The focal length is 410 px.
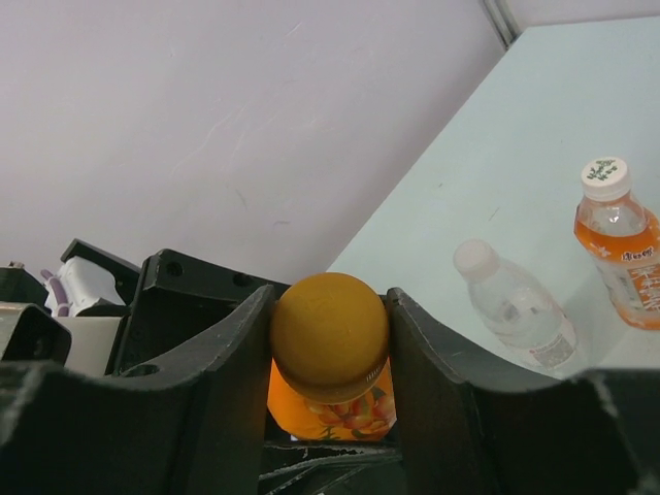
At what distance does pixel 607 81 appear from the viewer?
59.6 cm

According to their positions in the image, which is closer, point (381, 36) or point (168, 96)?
point (168, 96)

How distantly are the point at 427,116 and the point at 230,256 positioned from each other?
1.631 feet

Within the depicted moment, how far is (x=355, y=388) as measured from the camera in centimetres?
12.2

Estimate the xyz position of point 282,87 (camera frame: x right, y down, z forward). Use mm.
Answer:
(-91, -284, 700)

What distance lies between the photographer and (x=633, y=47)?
0.60 metres

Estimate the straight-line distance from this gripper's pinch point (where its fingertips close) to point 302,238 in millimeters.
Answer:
692

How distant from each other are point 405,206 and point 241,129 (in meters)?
0.33

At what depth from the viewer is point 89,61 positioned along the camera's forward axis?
573mm

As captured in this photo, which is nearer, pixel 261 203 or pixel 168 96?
pixel 168 96

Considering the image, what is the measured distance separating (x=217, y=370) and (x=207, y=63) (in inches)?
26.45

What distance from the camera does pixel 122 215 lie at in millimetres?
675

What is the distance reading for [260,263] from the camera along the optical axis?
0.82 meters

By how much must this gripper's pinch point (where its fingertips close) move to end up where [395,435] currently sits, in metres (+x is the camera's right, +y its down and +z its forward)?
(0.027, 0.061, 0.019)

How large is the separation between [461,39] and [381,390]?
847 millimetres

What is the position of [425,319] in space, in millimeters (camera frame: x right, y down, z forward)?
(24, 19, 109)

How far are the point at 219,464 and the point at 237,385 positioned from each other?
1.7cm

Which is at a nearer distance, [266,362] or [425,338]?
[425,338]

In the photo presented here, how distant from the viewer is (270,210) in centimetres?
78.3

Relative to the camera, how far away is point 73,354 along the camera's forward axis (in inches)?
6.83

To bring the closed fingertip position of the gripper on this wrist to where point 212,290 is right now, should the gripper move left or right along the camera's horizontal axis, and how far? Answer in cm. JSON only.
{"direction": "left", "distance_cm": 5.7}

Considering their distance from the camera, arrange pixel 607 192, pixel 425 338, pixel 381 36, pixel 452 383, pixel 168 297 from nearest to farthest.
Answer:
1. pixel 452 383
2. pixel 425 338
3. pixel 168 297
4. pixel 607 192
5. pixel 381 36

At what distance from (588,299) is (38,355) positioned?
0.50 metres

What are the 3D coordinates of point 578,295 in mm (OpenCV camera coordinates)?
(284, 53, 466)

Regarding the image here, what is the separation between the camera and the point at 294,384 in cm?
12.2

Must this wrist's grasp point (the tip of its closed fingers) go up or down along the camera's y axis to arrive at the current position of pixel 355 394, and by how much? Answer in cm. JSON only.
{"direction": "down", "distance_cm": 2.9}

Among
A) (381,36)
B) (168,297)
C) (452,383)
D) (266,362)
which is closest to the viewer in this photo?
(452,383)
